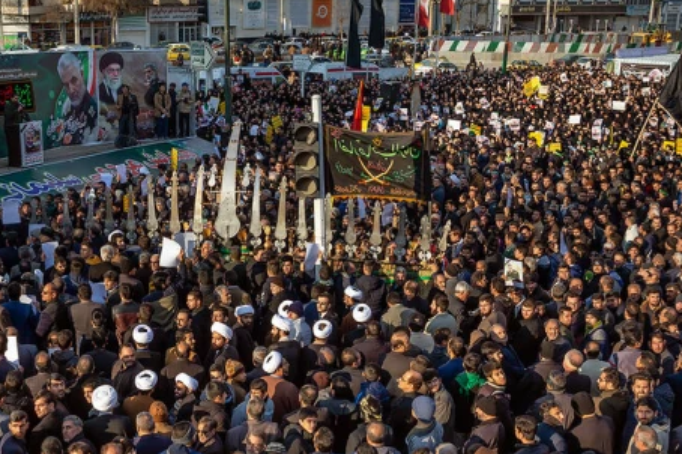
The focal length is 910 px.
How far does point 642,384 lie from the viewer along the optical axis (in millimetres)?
6976

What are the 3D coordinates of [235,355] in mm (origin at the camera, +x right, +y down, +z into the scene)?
(-933, 1130, 7893)

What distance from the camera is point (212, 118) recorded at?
1011 inches

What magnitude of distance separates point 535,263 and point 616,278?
3.38 feet

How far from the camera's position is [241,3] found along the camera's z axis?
228ft

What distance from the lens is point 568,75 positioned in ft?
118

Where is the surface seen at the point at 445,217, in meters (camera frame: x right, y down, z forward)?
(1.74, -0.16, 15.74)

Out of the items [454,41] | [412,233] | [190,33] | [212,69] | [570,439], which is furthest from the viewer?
[190,33]

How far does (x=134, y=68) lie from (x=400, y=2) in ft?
203

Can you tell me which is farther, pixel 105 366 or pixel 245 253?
pixel 245 253

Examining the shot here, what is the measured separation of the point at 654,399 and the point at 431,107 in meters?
21.5

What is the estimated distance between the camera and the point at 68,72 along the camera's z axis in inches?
802

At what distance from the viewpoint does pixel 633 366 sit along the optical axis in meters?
8.11

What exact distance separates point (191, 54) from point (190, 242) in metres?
23.1

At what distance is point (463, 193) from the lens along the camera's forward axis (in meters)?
16.4

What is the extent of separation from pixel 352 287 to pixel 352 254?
10.7 feet

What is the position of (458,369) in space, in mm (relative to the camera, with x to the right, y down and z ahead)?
(987, 1210, 7863)

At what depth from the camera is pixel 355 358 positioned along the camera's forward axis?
752cm

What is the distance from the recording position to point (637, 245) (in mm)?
11982

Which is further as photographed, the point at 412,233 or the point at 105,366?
the point at 412,233

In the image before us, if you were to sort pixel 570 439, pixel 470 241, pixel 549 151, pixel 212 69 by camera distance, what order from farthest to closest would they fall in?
pixel 212 69, pixel 549 151, pixel 470 241, pixel 570 439

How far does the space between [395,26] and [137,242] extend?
70.0m

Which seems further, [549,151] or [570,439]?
[549,151]
